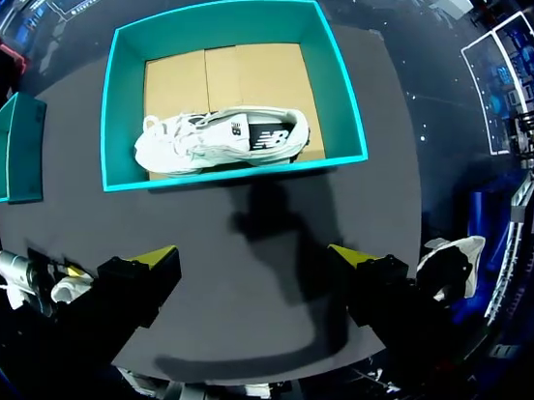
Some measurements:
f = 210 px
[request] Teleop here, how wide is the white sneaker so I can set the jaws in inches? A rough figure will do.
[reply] 3 in
